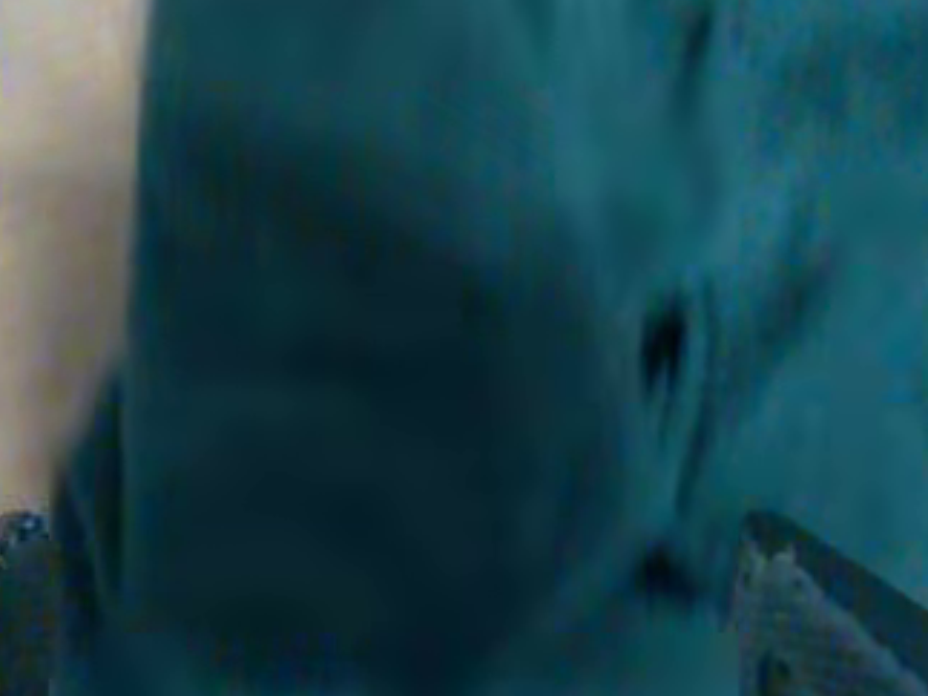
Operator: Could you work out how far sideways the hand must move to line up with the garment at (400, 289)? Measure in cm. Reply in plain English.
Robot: 0.5 cm to the right to line up with the garment at (400, 289).
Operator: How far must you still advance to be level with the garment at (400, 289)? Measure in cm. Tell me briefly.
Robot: Close to 9.1 cm.
